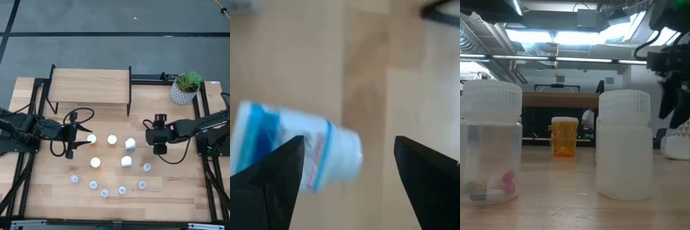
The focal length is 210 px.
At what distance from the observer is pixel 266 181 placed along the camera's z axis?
64 millimetres

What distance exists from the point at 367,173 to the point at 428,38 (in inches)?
6.15

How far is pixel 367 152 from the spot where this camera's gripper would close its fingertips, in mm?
91

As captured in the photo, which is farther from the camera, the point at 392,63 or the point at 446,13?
the point at 446,13

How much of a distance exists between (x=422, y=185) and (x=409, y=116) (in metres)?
0.143

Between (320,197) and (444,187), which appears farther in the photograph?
(320,197)

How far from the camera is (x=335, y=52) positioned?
0.175m

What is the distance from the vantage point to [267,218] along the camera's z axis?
6.7cm

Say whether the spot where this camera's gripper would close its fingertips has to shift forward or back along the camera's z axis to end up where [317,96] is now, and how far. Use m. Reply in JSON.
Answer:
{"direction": "forward", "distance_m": 0.059}

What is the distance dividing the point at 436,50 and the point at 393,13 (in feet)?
0.222

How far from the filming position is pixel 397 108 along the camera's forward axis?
213 mm

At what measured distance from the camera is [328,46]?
17.1 centimetres

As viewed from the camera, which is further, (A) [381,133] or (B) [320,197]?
(A) [381,133]

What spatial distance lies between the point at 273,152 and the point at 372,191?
142mm

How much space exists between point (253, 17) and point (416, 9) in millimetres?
162

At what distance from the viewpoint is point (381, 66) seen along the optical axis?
199 millimetres

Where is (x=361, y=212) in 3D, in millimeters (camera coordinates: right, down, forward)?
(15, 92, 197)

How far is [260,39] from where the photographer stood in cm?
14.4

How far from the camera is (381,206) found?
20.9cm

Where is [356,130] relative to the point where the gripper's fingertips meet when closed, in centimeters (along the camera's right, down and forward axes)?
(0.9, -0.5, 8.0)

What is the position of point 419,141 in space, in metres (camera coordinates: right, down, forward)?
(0.080, 0.029, 0.231)

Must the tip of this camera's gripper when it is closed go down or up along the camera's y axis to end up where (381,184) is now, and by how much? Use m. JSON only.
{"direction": "down", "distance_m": 0.050}

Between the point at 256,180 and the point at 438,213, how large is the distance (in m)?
0.064

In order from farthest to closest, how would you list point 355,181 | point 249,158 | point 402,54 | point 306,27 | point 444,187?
point 402,54
point 355,181
point 306,27
point 249,158
point 444,187

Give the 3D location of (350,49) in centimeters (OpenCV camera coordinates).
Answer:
(0.4, -5.7, 18.2)

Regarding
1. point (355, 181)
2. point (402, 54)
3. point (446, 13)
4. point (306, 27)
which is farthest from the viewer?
point (446, 13)

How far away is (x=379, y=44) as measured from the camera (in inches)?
7.77
